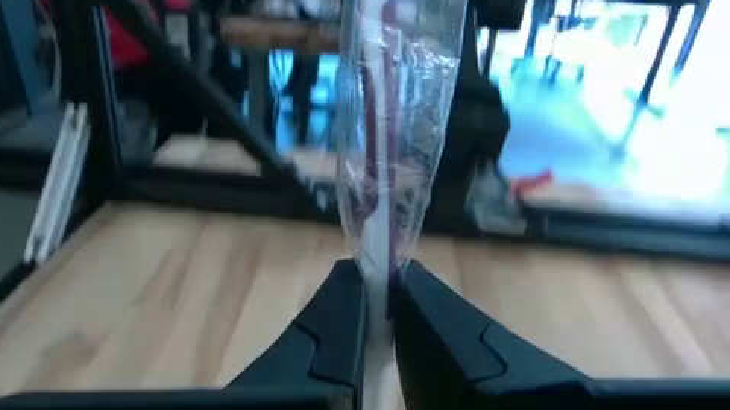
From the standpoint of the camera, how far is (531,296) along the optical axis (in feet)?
1.460

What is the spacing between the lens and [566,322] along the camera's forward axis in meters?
0.420

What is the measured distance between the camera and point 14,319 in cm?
35.3

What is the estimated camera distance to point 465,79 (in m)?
0.448

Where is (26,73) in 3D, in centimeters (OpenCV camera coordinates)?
(-188.1, -73.0, 261.8)

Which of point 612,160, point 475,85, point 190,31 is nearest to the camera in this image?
point 475,85

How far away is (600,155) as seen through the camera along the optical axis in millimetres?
2899

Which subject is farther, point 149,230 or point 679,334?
point 149,230

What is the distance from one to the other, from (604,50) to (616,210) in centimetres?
402.9

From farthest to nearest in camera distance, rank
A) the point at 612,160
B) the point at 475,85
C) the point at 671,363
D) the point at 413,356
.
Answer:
the point at 612,160 > the point at 475,85 > the point at 671,363 > the point at 413,356

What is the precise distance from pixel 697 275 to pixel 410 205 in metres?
0.526

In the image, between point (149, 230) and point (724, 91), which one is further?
point (724, 91)

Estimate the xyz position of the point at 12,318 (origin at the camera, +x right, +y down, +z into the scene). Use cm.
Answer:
(-26.4, 8.5, 35.4)

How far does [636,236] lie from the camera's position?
528 mm

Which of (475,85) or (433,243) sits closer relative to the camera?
(475,85)

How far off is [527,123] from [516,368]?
3.392 m

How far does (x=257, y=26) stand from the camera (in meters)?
1.400

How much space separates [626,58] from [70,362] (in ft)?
14.710

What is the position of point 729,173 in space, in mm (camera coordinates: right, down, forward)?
(2022, -173, 2826)

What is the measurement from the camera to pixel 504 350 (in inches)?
2.67

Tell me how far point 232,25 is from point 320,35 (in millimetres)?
259

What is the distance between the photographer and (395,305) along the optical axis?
0.307ft

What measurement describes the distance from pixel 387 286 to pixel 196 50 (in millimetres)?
1593
